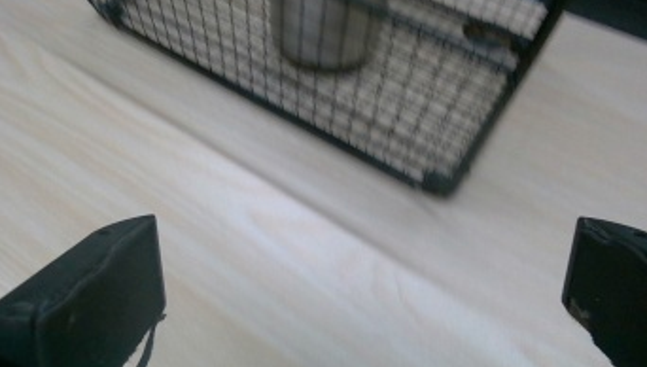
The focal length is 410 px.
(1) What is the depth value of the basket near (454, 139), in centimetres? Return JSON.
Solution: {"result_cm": 28.3}
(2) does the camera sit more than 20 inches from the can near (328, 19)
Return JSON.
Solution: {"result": false}
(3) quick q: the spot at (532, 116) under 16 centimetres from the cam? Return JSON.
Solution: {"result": false}
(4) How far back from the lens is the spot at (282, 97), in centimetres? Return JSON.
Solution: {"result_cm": 29.7}
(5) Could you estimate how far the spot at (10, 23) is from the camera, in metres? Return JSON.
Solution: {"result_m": 0.331}
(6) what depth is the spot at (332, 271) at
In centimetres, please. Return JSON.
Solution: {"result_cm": 22.0}
